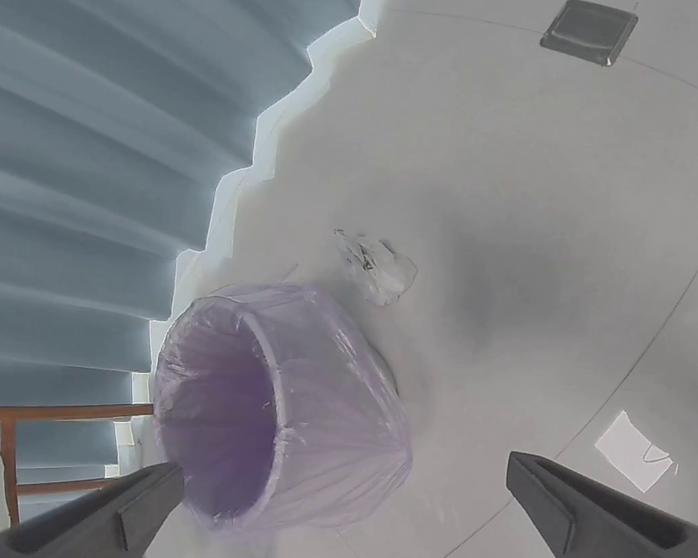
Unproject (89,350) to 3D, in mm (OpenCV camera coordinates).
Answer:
(-621, 165, 713)

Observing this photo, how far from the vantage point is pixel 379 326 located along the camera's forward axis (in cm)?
50.4

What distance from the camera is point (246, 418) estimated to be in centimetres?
38.8

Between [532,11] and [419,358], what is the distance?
22.78 inches

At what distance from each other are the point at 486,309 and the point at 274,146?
1.909 ft

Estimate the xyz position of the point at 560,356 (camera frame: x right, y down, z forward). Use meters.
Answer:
(0.239, 0.086, 0.353)

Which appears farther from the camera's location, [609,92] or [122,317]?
[122,317]

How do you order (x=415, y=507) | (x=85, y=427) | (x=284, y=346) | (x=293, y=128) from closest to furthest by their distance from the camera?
(x=284, y=346) → (x=415, y=507) → (x=293, y=128) → (x=85, y=427)

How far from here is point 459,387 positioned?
0.417m

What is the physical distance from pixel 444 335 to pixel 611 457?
0.247 m

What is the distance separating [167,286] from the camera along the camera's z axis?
80.4 centimetres

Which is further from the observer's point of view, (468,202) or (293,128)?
(293,128)

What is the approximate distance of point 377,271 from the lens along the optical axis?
457mm

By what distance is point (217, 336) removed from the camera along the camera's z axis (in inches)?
14.48

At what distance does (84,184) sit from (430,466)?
28.97 inches

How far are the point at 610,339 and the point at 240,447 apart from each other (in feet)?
1.407

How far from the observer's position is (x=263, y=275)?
686 mm

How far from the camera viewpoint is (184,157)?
69.5 centimetres

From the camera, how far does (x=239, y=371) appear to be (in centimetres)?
40.0

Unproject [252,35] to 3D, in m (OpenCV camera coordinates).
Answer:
(-0.179, -0.456, 0.572)

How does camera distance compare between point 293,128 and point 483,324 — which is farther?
point 293,128

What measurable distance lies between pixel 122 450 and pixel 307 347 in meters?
1.017

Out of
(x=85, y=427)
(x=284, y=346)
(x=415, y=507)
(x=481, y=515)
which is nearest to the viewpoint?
(x=284, y=346)
